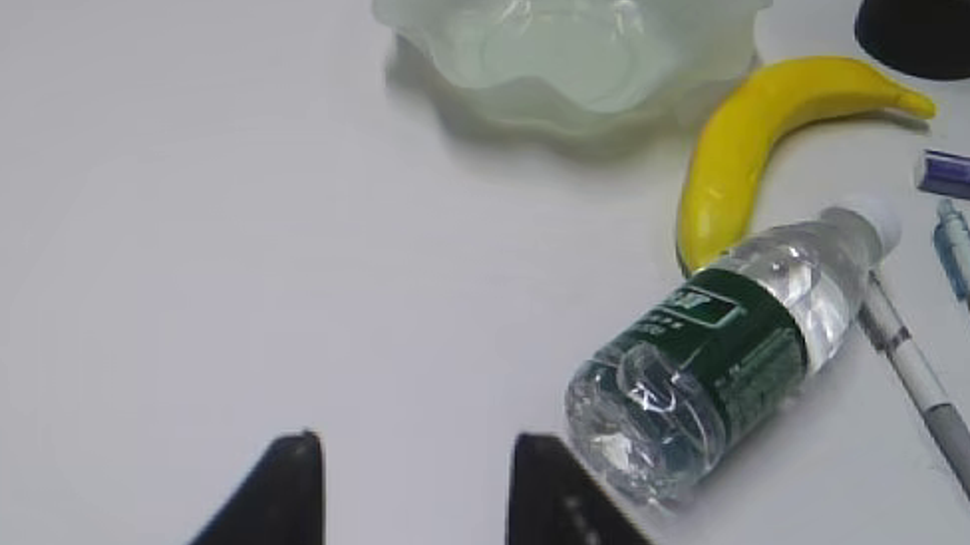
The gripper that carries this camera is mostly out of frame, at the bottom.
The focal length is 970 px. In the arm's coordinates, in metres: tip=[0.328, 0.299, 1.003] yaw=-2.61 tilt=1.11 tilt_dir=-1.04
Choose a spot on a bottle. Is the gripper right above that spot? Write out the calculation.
Bottle: at (722, 368)
Going straight down, the gripper lands: below the picture
Error right in the picture ≈ 0.113 m
Error up in the picture ≈ 0.146 m
Picture right, in the arm's axes = (cos(yaw), sin(yaw)) = (cos(-2.61), sin(-2.61)) = (-0.862, -0.507)
Picture up, in the arm's axes = (-sin(yaw), cos(yaw)) = (0.507, -0.862)
Move = error right * picture right + error up * picture up = 0.113 * (-0.862, -0.507) + 0.146 * (0.507, -0.862) = (-0.023, -0.183) m
Goal = tip + move = (0.328, 0.299) + (-0.023, -0.183) = (0.305, 0.116) m
Distance to move = sqrt((-0.023)^2 + (-0.183)^2) = 0.184 m
Lined up (within 0.02 m)? 0.184 >= 0.02, so no
